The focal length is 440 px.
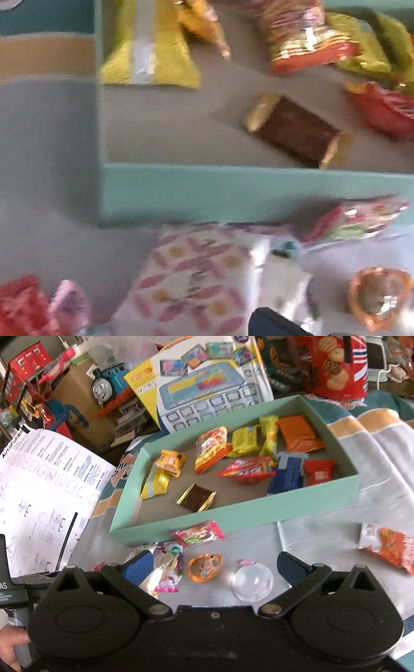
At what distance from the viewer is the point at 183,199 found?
0.730 feet

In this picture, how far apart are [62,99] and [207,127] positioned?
101mm

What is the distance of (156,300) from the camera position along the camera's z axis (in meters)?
0.190

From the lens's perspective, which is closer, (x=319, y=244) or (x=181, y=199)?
(x=181, y=199)

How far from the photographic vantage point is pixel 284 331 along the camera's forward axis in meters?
0.114

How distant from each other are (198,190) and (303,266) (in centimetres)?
8.5

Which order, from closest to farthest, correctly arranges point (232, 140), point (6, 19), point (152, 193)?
point (152, 193), point (232, 140), point (6, 19)

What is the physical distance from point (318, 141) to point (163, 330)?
0.178 meters

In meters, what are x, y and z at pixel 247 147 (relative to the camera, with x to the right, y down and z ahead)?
(0.028, -0.014, 0.295)

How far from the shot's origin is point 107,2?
0.344 metres

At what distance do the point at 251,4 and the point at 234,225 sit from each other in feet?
0.723

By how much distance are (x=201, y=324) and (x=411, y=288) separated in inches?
6.57

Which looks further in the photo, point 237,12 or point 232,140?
point 237,12

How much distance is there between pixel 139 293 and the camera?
0.636 feet

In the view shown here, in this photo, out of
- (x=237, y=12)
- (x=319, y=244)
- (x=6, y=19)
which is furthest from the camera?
(x=237, y=12)

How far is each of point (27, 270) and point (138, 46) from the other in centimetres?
17.6

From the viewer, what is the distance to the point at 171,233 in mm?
227

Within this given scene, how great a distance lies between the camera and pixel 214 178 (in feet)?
0.692

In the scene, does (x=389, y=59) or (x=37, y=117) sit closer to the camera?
(x=37, y=117)

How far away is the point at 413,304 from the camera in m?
0.258

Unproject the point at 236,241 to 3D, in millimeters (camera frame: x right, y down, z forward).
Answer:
(16, 37, 217)

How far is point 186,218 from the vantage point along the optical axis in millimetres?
238

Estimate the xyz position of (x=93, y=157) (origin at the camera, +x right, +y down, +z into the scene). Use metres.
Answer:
(-0.069, -0.007, 0.260)
